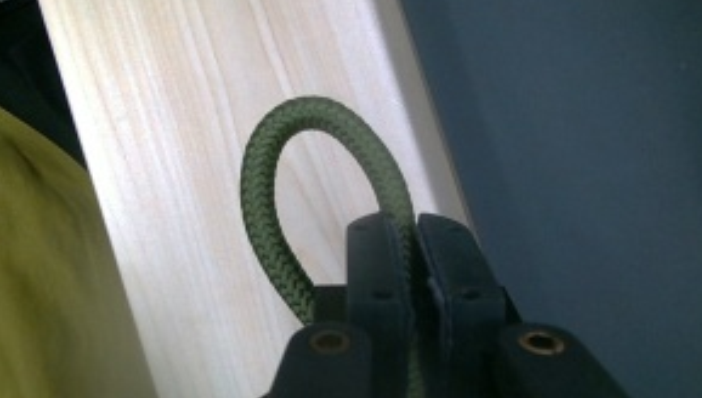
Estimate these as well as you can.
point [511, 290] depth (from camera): 18.3 cm.
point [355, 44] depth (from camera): 19.8 cm.
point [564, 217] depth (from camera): 18.4 cm.
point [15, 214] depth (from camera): 25.0 cm.
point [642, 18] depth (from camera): 18.6 cm.
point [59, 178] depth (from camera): 27.9 cm.
